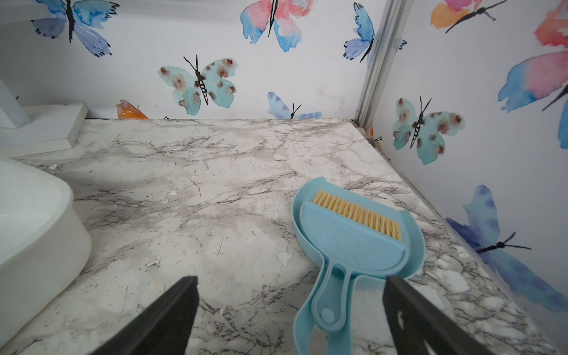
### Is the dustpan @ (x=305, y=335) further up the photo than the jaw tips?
no

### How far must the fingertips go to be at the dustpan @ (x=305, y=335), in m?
0.057 meters

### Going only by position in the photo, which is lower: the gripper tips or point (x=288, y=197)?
the gripper tips

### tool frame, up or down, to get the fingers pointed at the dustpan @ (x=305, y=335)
down

